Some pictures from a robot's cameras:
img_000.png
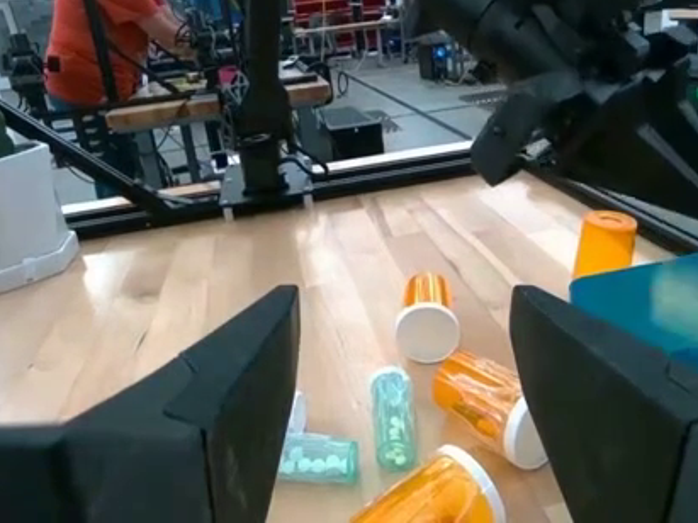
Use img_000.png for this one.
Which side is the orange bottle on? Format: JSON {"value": "right"}
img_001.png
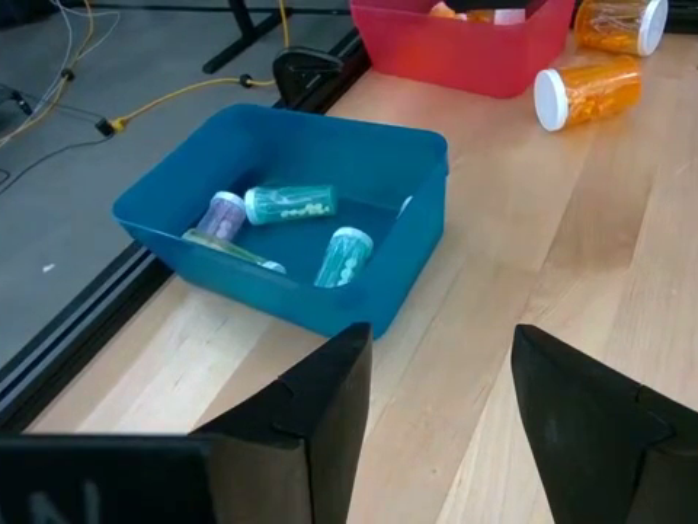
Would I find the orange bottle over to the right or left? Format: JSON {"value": "right"}
